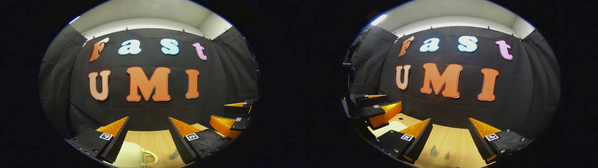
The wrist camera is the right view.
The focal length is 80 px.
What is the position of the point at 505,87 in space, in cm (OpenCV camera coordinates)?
(47.9, 1.4, 51.5)

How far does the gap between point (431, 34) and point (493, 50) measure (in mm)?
720

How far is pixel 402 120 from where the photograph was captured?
0.583 meters

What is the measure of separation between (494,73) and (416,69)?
0.719 m

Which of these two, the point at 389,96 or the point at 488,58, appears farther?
the point at 389,96

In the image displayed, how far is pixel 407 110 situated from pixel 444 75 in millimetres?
617

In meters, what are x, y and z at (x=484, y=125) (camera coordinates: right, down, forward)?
(0.059, 0.076, 0.101)

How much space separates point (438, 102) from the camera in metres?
0.629

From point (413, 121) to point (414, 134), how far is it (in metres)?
0.743

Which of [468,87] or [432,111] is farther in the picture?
[432,111]

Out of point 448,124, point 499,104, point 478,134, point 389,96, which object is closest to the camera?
point 478,134

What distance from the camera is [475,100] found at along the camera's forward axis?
56.9 centimetres

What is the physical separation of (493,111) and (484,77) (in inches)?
13.64

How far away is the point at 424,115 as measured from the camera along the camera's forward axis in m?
0.671

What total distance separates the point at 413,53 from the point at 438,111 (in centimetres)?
74.9

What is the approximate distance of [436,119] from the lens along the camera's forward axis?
0.649 meters

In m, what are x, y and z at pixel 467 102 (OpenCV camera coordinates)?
(0.148, 0.148, 0.581)

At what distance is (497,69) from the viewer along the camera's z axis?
0.529 m

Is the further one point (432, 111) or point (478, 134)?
point (432, 111)

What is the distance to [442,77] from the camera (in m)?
0.611

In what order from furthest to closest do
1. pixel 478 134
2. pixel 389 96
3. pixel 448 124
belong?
pixel 389 96 → pixel 448 124 → pixel 478 134

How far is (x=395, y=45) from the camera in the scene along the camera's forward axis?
2.582 feet

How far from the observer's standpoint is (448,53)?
0.616 m
